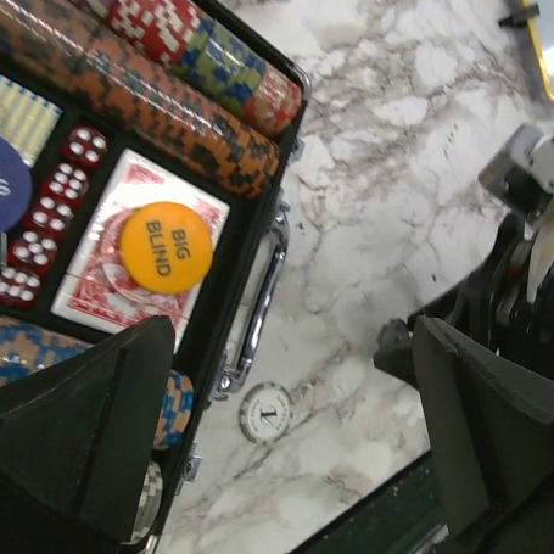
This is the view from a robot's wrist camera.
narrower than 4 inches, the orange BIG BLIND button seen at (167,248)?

Yes.

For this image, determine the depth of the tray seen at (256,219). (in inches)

10.7 inches.

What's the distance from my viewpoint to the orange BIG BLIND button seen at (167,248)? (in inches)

9.6 inches.

